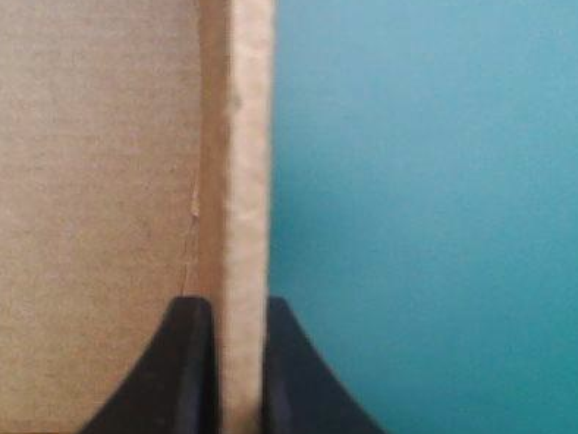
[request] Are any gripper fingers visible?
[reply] Yes, dark gripper fingers are visible at the bottom of the photo.
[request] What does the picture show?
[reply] It shows a close-up of a cardboard edge between dark gripper fingers, with brown cardboard on the left and a teal surface on the right.
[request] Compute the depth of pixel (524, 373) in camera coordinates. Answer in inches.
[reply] 8.5
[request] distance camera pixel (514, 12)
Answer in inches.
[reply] 7.8
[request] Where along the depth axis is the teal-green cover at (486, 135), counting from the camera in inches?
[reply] 8.0
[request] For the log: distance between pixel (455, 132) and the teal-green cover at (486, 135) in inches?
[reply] 0.3
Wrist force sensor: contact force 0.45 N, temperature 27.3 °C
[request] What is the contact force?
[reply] The contact force is 0.45 N.
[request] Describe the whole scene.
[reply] A brown cardboard wall runs down the middle of the view, with a cardboard surface on the left and a plain teal surface on the right. Two dark gripper fingers reach in from the bottom, one on each side of the wall.
